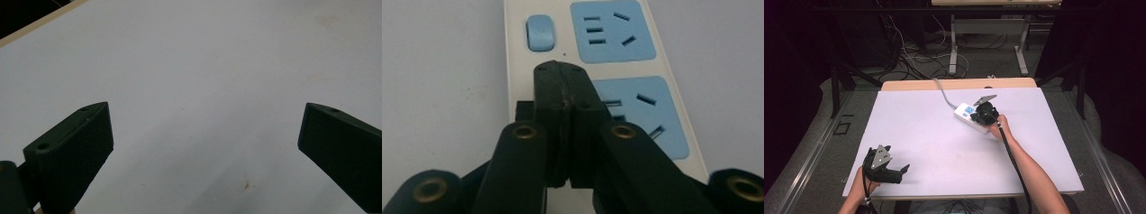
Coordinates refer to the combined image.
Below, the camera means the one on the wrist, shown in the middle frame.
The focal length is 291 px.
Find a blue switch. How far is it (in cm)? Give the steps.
Position in the image: (539, 32)
Edges: (527, 33), (554, 33)
Size in the image = 554 - 527 = 27 px
Real size ≈ 1.2 cm
Depth = focal length × real size / size in the image = 291 × 1.2 / 27 = 12.9 cm
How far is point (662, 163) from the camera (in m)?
0.060
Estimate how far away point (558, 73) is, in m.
0.093
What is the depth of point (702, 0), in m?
0.181
